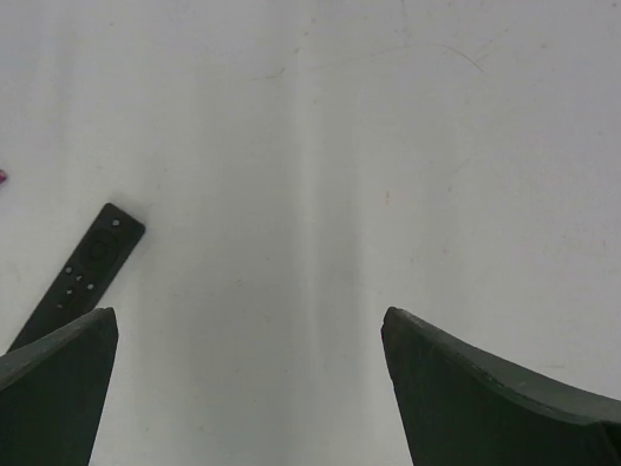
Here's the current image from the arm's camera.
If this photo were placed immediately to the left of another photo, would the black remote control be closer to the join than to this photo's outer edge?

no

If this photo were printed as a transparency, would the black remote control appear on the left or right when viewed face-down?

right

